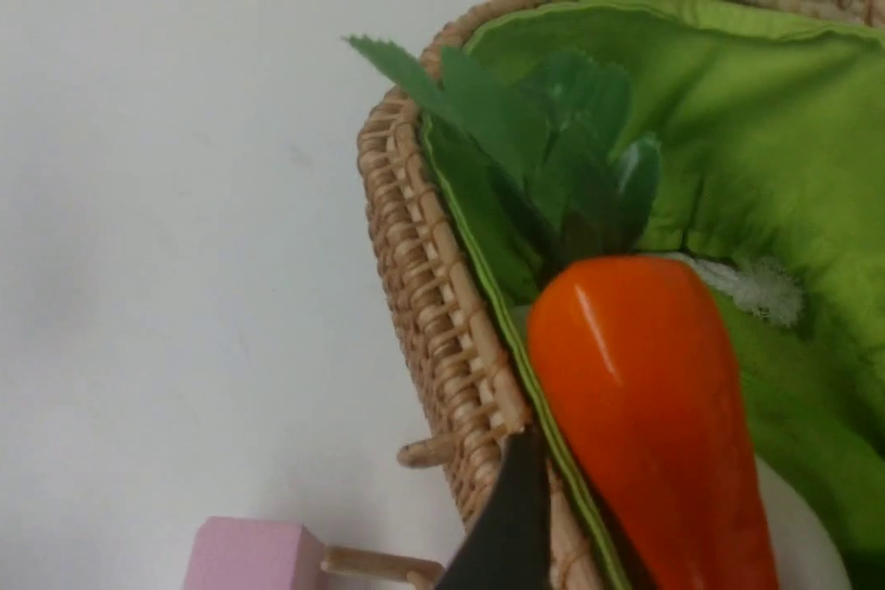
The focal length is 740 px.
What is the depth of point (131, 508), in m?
0.278
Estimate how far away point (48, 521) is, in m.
0.277
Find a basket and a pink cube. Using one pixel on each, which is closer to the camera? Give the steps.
Basket: pixel (470, 396), depth: about 16.4 cm
Pink cube: pixel (251, 554), depth: about 23.5 cm
Comparison: 16.4 < 23.5
Closer: basket
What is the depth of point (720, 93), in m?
0.239
